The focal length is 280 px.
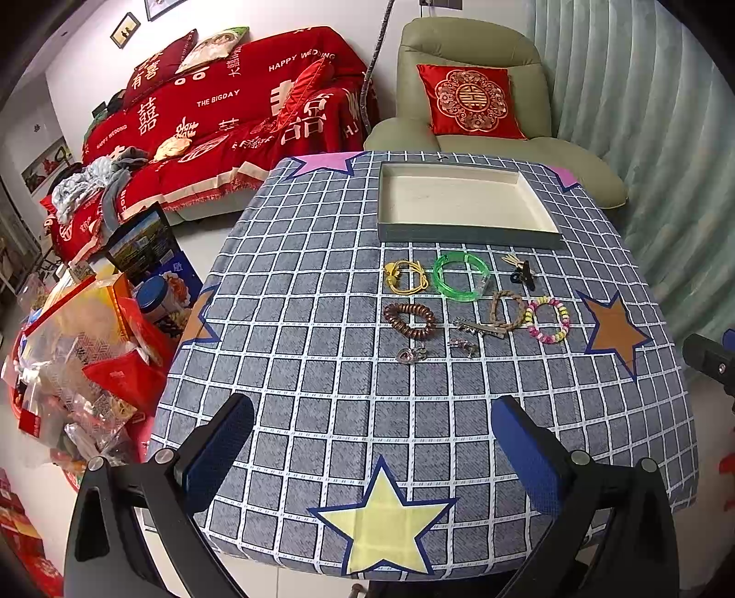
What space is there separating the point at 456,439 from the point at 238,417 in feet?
0.70

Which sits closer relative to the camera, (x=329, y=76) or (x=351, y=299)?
(x=351, y=299)

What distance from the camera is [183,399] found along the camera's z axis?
27.5 cm

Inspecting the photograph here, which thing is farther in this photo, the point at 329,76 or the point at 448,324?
the point at 329,76

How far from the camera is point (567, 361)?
0.27 meters

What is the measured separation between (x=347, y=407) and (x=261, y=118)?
5.475 feet

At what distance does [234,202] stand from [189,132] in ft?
2.66

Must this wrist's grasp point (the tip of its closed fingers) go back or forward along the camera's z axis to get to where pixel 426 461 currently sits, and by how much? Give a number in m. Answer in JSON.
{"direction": "forward", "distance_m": 0.101}

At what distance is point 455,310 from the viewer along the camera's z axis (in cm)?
32.5

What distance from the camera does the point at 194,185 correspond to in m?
1.07

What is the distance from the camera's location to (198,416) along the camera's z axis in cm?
26.5

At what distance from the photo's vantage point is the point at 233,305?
34.9 cm

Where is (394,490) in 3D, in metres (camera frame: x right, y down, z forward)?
(0.021, 0.157, 0.219)

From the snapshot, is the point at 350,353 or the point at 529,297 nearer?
the point at 350,353

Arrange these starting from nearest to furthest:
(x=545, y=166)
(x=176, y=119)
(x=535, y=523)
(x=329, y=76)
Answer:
(x=535, y=523)
(x=545, y=166)
(x=329, y=76)
(x=176, y=119)

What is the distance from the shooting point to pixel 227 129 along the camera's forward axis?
1.27m

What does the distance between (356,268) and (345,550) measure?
32.8 centimetres

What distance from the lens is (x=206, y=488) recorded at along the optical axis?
0.06 metres

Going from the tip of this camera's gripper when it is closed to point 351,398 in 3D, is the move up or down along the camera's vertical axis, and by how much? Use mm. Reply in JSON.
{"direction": "down", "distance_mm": 48}

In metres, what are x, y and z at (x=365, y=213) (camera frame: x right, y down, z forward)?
(-0.009, -0.167, 0.446)

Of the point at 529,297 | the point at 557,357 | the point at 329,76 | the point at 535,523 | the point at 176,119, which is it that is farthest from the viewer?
the point at 176,119

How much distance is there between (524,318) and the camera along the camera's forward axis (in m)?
0.31

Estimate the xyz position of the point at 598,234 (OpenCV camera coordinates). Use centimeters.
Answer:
(44.7, -15.7, 40.7)

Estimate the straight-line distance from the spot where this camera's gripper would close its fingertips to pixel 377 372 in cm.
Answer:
15.9

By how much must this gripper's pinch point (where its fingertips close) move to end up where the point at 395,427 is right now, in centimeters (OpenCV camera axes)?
(2.3, 7.1, 12.3)

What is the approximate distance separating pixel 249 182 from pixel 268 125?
0.34 meters

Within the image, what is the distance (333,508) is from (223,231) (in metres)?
1.41
